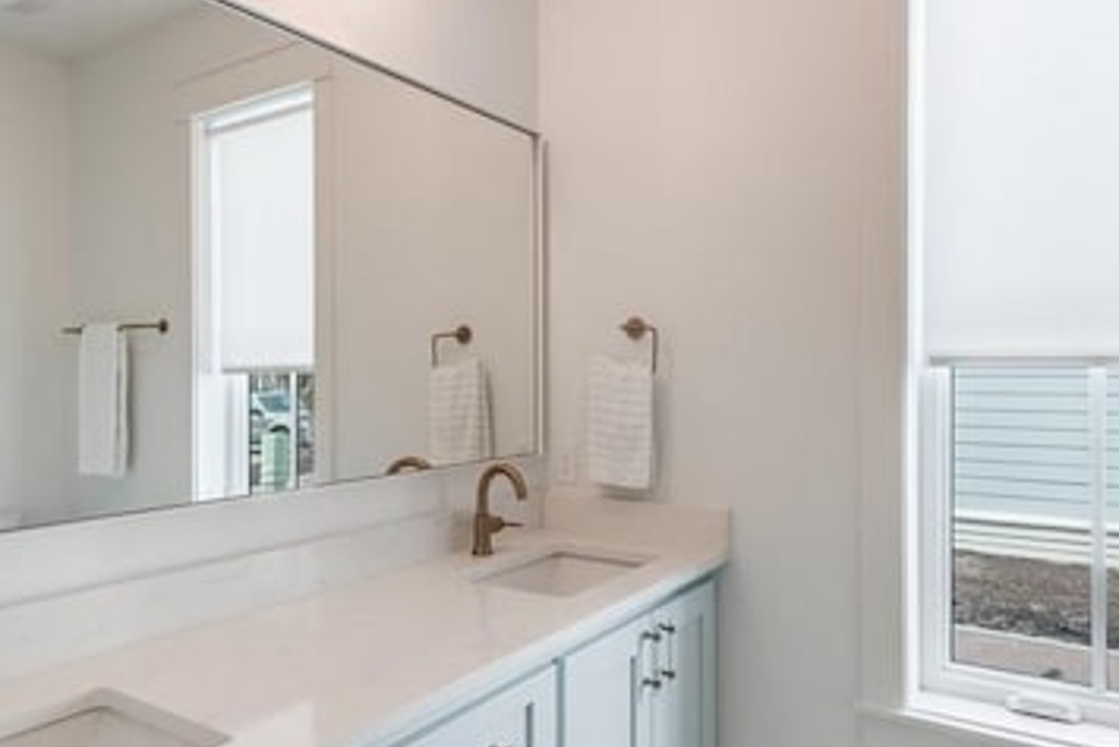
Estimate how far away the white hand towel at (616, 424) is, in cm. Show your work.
Opposite edges: (620, 358), (620, 490)
Actual size ≈ 32.4 cm
Size in pixels = 490 − 358 = 132 px
Focal length ≈ 830 px
Depth = focal length × actual size ÷ size in pixels = 830 × 32.4 ÷ 132 = 203.7 cm
